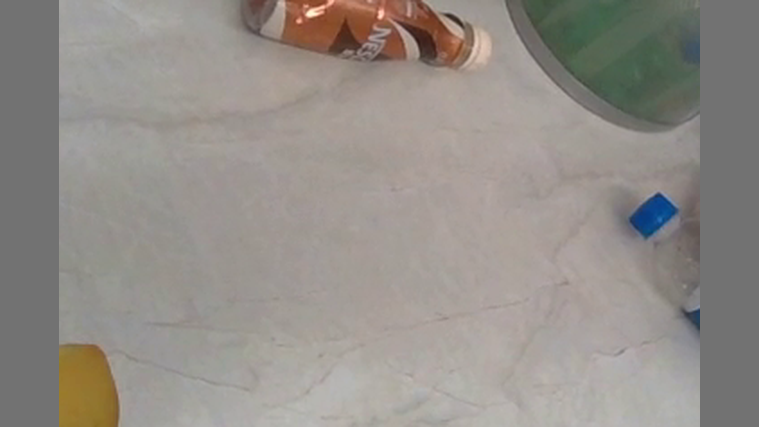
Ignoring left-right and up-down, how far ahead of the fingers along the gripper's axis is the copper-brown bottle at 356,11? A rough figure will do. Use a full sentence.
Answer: The forward offset of the copper-brown bottle at 356,11 from the gripper's fingertips along the gripper's pointing direction is 13 inches.
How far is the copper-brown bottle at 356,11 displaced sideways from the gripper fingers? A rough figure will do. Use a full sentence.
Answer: In the left-right direction, the copper-brown bottle at 356,11 is displaced from the claw by 2 inches left.
